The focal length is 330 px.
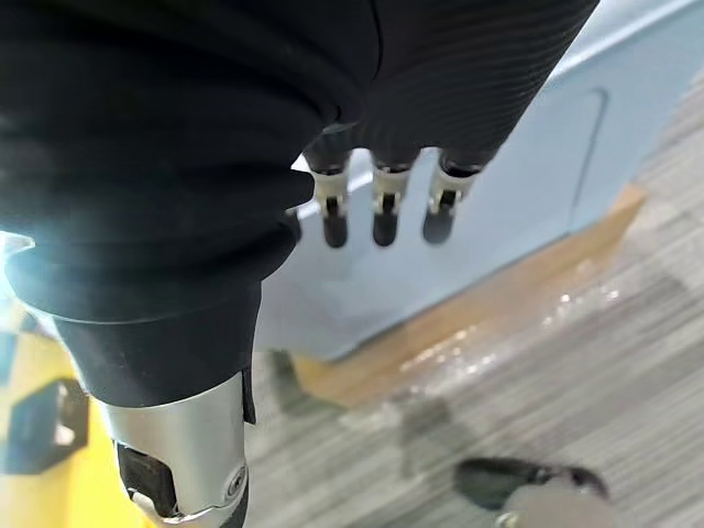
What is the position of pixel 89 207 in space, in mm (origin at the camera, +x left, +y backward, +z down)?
(36, -46, -10)

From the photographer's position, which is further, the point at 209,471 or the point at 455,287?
the point at 455,287

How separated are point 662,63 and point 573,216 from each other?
211 millimetres

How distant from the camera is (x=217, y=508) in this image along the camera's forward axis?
8.4 centimetres

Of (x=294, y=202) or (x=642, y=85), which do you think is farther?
(x=642, y=85)

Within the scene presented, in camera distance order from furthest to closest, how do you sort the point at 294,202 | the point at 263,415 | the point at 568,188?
the point at 263,415 > the point at 568,188 > the point at 294,202

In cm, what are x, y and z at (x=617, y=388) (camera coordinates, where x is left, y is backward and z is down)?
(-40.4, -48.5, 16.5)

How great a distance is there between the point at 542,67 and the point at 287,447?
2.173 ft

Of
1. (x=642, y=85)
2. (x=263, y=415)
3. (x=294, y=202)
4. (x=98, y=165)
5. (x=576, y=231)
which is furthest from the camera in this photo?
(x=263, y=415)

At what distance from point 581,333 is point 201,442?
24.15 inches

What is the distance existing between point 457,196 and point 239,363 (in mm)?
104

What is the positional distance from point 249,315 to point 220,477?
0.04 m

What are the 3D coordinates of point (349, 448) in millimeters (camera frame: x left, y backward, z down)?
(-10, -573, 296)

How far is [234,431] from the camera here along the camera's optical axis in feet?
0.27

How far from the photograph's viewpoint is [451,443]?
52.4cm

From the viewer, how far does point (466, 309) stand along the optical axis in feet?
1.73

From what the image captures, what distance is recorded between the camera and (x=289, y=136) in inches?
2.31

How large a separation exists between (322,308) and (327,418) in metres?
0.35

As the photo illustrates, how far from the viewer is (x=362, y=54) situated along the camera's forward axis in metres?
0.06

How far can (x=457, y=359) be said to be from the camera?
0.57m

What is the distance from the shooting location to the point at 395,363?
1.893 feet

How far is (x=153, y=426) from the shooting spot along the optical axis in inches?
2.67

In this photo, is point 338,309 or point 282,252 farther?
point 338,309
